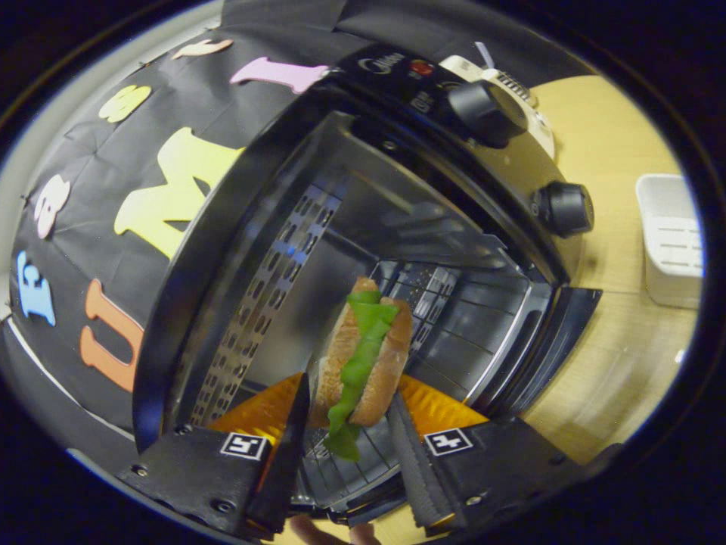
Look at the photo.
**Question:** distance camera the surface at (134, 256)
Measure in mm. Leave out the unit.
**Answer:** 376

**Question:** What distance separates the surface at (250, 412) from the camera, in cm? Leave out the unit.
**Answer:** 7.2

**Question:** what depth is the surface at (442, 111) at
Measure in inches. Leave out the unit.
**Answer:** 2.7

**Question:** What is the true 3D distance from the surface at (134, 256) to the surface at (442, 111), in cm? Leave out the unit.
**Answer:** 63.6

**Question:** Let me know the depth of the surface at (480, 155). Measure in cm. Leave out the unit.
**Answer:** 7.6

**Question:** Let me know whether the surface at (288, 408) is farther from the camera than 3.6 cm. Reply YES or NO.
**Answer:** YES

